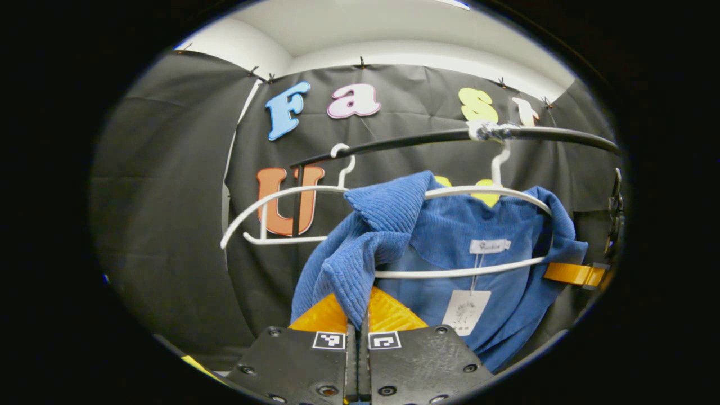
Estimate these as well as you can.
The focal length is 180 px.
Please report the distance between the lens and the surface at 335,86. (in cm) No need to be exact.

63 centimetres.

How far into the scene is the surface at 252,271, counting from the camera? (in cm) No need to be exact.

Estimated at 65 centimetres.

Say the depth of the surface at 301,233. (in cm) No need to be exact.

Close to 61 centimetres.

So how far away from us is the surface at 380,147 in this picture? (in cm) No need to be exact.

Somewhere near 23 centimetres.

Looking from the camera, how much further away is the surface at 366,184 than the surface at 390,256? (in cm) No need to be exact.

It's 47 centimetres deeper.

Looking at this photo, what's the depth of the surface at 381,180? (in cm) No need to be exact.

Its depth is about 60 centimetres.

